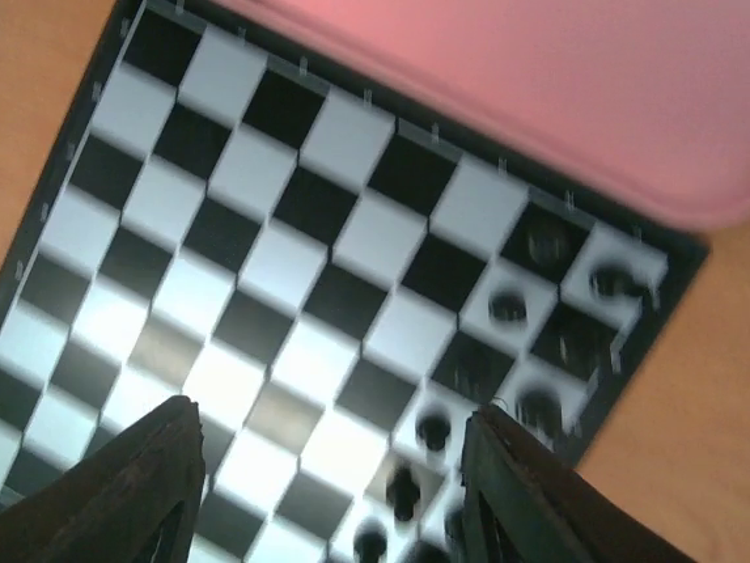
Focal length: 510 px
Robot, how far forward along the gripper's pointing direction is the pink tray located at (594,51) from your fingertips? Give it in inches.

In the gripper's forward direction, the gap from the tips to the pink tray located at (594,51) measures 6.6 in.

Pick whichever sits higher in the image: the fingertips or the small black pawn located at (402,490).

The fingertips are higher in the image.

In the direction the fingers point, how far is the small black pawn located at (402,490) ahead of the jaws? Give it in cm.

Moving straight along its axis, the tool tip reaches the level of the small black pawn located at (402,490) after 9.0 cm.

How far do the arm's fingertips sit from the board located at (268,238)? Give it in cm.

From the fingertips, the distance to the board located at (268,238) comes to 14.6 cm.

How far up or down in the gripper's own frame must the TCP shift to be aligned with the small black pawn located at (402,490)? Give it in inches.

The gripper's vertical error to the small black pawn located at (402,490), expressed in its own frame, is 5.0 in down.

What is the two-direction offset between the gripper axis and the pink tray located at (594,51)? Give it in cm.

The in-plane displacement from the gripper axis to the pink tray located at (594,51) amounts to 11.1 cm to the right and 5.3 cm up.

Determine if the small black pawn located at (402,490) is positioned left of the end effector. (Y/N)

N

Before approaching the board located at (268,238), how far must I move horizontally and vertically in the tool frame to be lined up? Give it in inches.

To center the board located at (268,238) on the tool axis, the gripper moves 1.3 in to the left and 1.0 in down.

